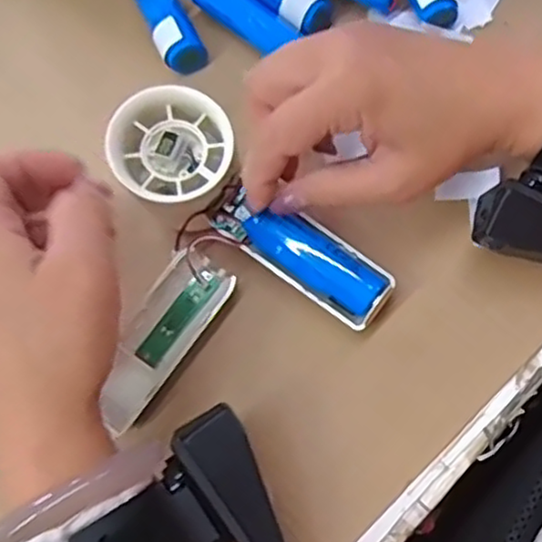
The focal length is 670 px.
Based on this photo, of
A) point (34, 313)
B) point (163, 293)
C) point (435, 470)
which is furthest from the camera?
point (163, 293)

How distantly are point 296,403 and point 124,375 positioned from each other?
0.09 meters

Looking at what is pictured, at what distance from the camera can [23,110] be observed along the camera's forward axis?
16.25 inches

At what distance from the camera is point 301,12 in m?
0.38

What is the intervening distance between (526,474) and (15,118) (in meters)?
0.36

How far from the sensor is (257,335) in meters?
0.35

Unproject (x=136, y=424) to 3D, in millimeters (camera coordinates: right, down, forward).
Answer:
(-65, 78, 349)

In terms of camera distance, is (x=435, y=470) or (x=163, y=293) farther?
(x=163, y=293)

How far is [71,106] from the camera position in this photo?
1.327ft

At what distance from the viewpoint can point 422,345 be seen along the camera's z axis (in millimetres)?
333

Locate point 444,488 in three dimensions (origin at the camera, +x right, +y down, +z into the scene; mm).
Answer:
(86, 108, 315)

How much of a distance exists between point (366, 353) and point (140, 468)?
0.12m

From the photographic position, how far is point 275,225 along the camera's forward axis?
0.33 metres

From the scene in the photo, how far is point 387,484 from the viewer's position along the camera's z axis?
1.040ft

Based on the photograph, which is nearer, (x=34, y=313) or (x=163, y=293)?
(x=34, y=313)

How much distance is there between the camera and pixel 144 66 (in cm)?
39.9

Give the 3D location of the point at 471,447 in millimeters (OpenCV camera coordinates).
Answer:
(100, 89, 317)

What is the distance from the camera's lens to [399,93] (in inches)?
10.95

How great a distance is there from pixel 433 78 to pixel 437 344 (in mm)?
130

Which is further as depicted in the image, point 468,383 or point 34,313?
point 468,383

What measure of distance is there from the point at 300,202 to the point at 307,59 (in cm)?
6.3

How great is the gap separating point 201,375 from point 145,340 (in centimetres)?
3.3

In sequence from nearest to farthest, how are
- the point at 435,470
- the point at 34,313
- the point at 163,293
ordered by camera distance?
the point at 34,313 < the point at 435,470 < the point at 163,293
